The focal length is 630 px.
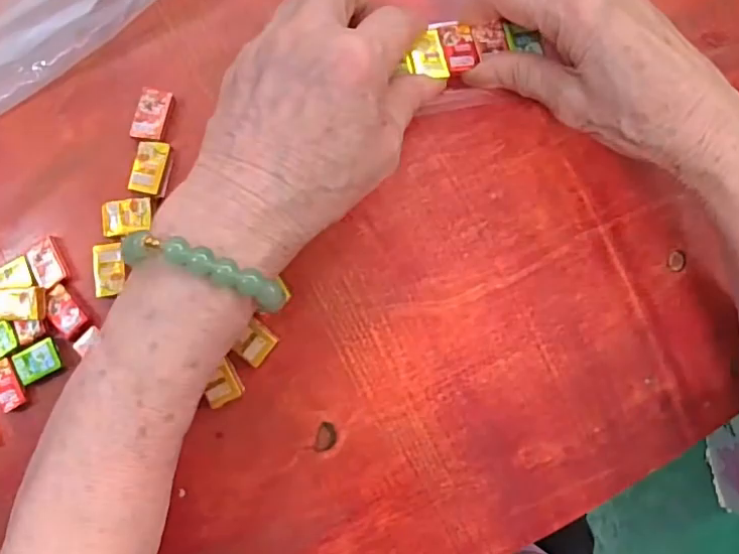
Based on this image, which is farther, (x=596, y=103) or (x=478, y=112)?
(x=478, y=112)

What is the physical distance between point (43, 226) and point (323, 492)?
0.647ft

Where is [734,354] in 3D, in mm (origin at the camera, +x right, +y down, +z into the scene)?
(200, 36, 298)

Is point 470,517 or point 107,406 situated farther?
point 470,517

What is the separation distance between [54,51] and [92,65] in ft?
0.077

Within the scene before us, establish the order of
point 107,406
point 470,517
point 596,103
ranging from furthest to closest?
point 470,517 > point 596,103 > point 107,406

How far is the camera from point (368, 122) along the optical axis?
233mm

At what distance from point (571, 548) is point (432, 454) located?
0.945 feet

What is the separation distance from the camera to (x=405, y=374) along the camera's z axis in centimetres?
29.4

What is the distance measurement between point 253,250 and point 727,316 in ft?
0.827

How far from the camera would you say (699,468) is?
3.076ft

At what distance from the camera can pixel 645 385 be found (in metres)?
0.299

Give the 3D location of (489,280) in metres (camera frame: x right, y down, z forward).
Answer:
(0.058, 0.001, 0.299)

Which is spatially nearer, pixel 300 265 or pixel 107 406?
pixel 107 406

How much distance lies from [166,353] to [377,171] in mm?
107

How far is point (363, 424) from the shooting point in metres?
0.291

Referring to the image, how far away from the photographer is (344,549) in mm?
286

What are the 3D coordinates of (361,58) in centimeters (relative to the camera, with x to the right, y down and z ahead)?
(-0.2, -8.2, 22.4)

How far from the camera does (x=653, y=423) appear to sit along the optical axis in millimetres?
298

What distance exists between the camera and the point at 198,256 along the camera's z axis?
0.686ft

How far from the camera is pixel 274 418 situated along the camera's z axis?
290 millimetres

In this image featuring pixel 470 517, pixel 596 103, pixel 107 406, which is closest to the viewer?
pixel 107 406

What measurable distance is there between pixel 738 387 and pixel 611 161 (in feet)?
0.467
